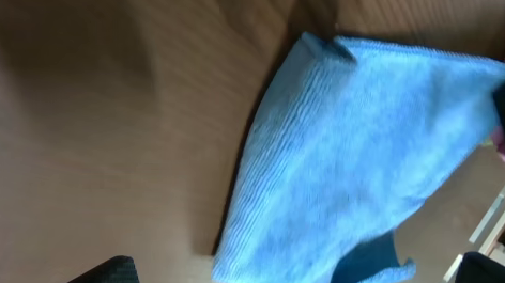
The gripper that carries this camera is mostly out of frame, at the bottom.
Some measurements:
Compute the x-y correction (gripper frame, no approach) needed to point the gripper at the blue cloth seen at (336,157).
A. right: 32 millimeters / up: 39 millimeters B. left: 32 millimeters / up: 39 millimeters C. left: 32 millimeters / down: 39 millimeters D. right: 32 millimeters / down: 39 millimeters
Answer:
D.
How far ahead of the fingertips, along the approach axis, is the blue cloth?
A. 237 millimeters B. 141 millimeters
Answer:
B.
